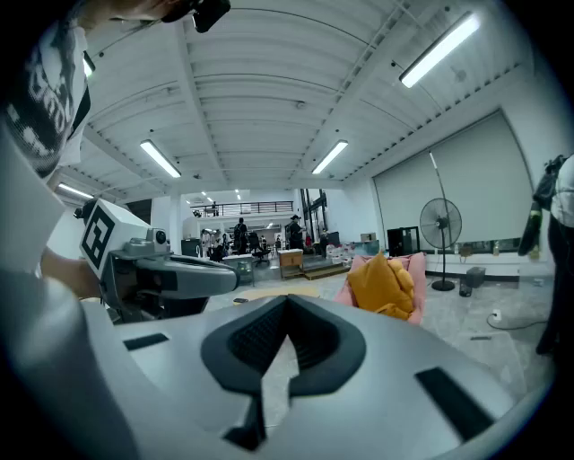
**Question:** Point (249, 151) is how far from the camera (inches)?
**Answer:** 95.8 inches

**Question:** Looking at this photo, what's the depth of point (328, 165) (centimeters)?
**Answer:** 332.2 centimeters

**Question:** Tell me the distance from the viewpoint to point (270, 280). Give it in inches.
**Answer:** 137.8 inches

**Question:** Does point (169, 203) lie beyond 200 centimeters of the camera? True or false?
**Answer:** True

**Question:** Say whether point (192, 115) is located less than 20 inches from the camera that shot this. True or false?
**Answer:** False

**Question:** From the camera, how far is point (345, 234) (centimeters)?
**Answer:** 459.3 centimeters

